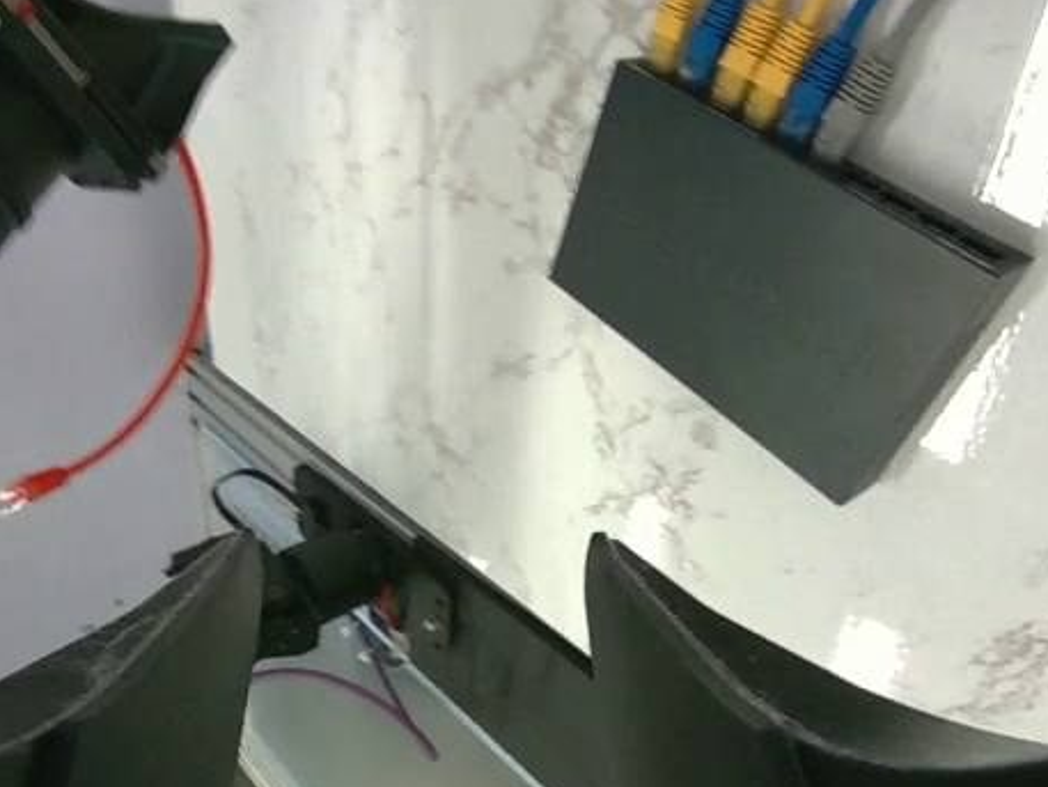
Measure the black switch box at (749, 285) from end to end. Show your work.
Real span ≈ 15.8 cm
Edge pixels: (577, 197), (945, 385)
Apparent span = √((945 - 577)² + (385 - 197)²) = 413 px
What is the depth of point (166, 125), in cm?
39.6
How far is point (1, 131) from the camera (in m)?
0.331
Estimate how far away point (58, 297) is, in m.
0.766
